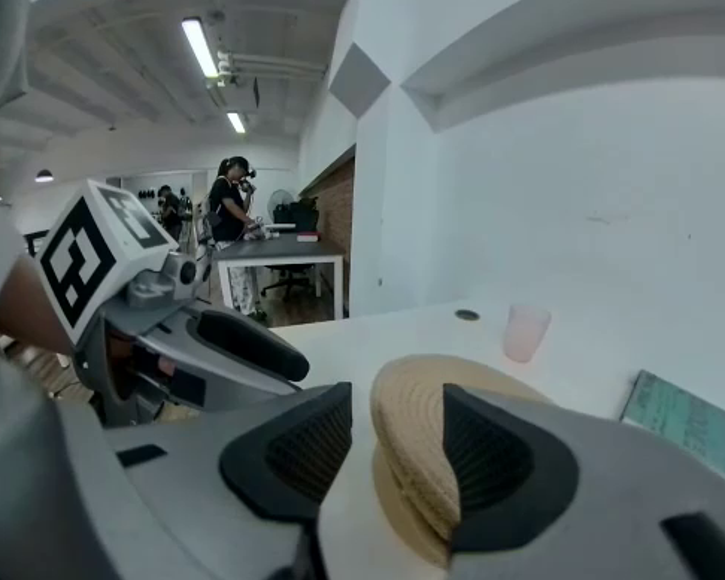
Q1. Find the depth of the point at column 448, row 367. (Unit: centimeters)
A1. I'd say 21.0 cm.

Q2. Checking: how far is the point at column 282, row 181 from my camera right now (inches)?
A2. Depth: 205.6 in.

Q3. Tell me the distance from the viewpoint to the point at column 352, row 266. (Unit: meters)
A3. Roughly 1.139 m.

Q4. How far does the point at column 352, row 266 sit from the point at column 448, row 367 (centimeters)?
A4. I'd say 96.0 cm.

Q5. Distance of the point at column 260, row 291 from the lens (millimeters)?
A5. About 2714 mm.

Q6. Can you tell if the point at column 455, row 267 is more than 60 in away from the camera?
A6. no

